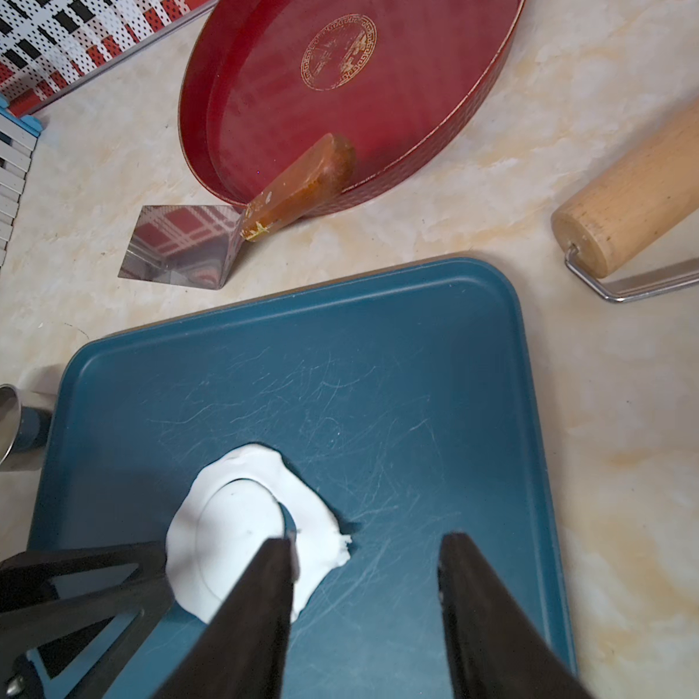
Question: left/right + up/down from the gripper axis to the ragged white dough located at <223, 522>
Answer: 8.6 centimeters left / 11.2 centimeters down

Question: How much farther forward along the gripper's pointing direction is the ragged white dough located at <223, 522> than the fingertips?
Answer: 10.6 centimeters

